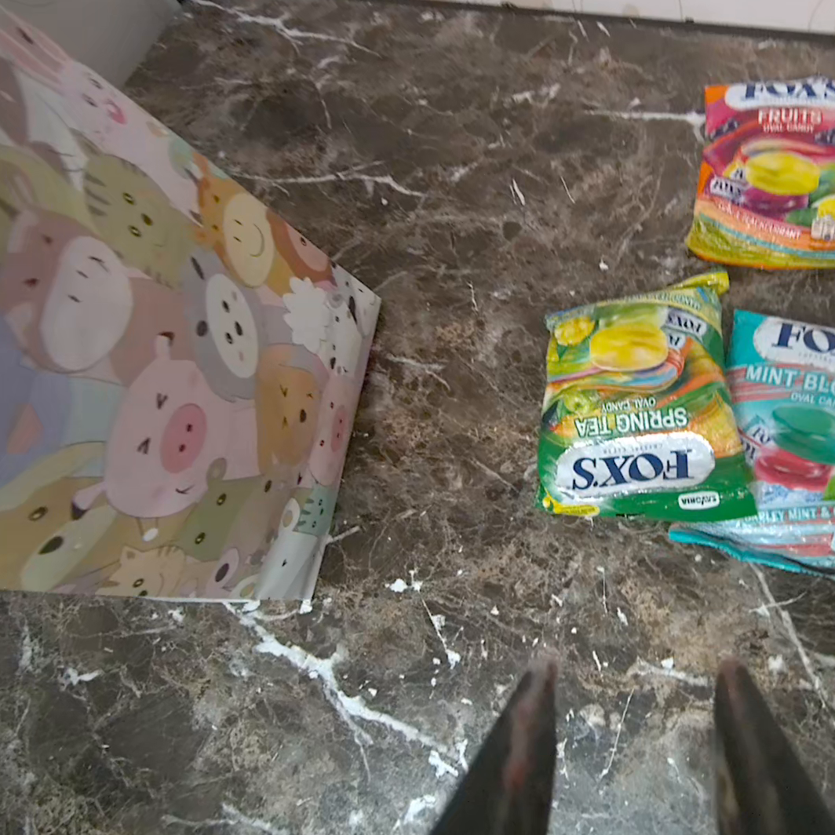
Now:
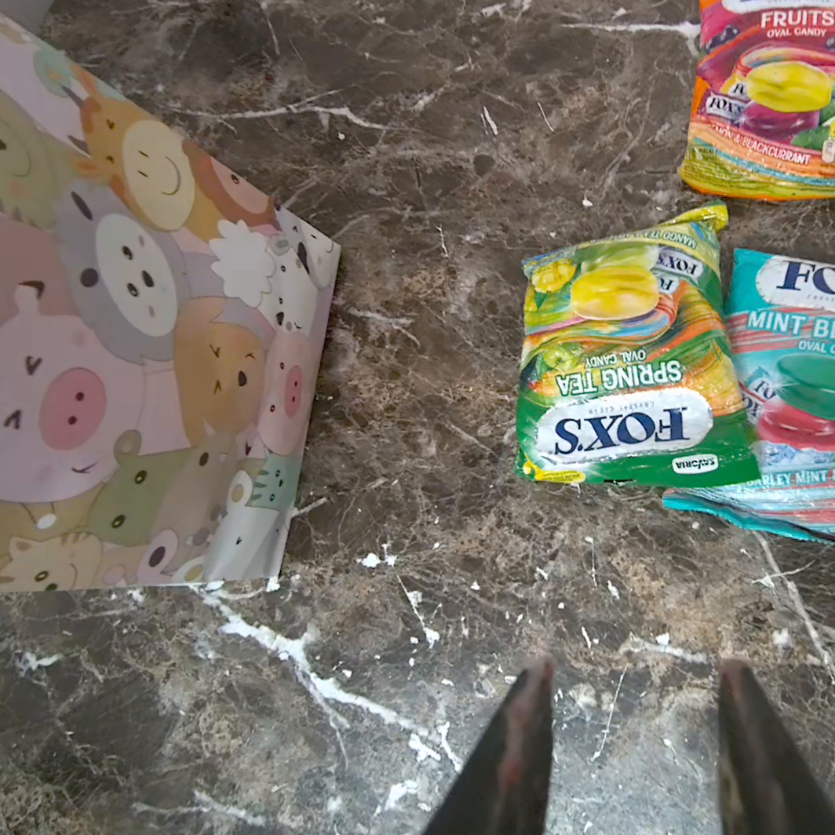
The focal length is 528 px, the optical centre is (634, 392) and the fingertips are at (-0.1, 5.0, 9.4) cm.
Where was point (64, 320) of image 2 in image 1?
[184, 364]
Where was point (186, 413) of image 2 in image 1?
[260, 444]
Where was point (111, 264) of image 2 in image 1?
[215, 317]
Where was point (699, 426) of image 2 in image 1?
[702, 467]
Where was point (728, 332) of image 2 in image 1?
[729, 383]
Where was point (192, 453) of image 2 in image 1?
[260, 480]
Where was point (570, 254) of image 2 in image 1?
[589, 312]
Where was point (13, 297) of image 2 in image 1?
[154, 344]
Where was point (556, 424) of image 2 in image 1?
[574, 462]
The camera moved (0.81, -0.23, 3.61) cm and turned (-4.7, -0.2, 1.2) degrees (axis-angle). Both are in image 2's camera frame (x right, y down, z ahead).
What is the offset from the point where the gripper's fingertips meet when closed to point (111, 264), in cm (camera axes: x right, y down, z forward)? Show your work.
Match in image 1: (215, 317)
Lens distortion: small
Corrected for the turn = (215, 317) rotated by (4.7, 0.2, -1.2) degrees = (210, 281)
Parallax in x = 210 - 111 = 99 px
Pixels from centre = 210 - 634 = -424 px
Depth = (focal length × move right - pixels from centre × move ahead) / parallax = (528 × 0.81 - (-424) × 3.61) / 99 = (427.68 - (-1530.64)) / 99 = 1958.32 / 99 = 19.8 cm
Right of the camera ≈ -19.7 cm
Down from the camera ≈ -4.5 cm
From the fingertips = (right, down, depth) - fingertips = (-19.7, -4.5, 19.8) - (-0.1, 5.0, 9.4) = (-19.6, -9.5, 10.4) cm
Would the fingertips close on that exact spot? no
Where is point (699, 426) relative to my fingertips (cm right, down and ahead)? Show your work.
Match in image 1: (702, 467)
Lens distortion: small
Corrected for the turn = (702, 467) rotated by (4.7, 0.2, -1.2) degrees = (704, 422)
Parallax in x = 704 - 699 = 5 px, too small to triangulate
Depth ≈ 27.5 cm
Right of the camera = (x - centre x) × depth / focal length = (699 - 634) × 27.5 / 528 = 3.4 cm
Down from the camera = (y - centre y) × depth / focal length = (426 - 392) × 27.5 / 528 = 1.8 cm
From the fingertips = (right, down, depth) - fingertips = (3.4, 1.8, 27.5) - (-0.1, 5.0, 9.4) = (3.5, -3.2, 18.1) cm
Would the fingertips close on that exact spot? no
